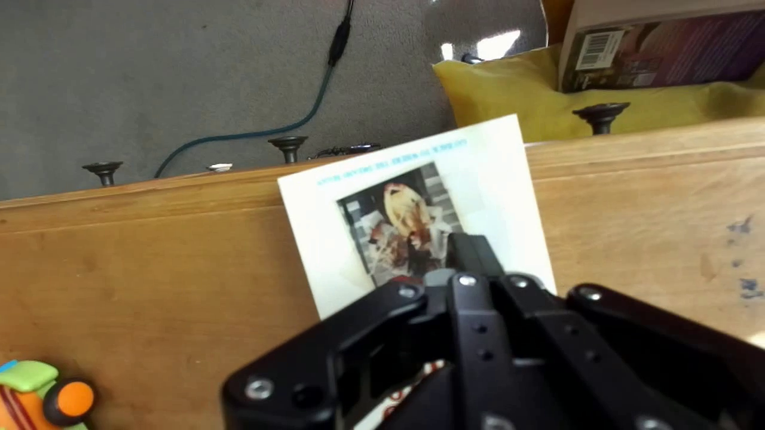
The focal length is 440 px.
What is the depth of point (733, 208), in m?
0.175
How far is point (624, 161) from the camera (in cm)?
18.3
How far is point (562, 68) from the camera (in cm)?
42.4
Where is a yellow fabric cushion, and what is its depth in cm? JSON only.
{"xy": [495, 88], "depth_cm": 43.3}
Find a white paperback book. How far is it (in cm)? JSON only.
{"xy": [378, 205], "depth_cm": 19.0}
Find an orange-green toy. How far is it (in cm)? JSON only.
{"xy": [43, 404], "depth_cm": 26.8}
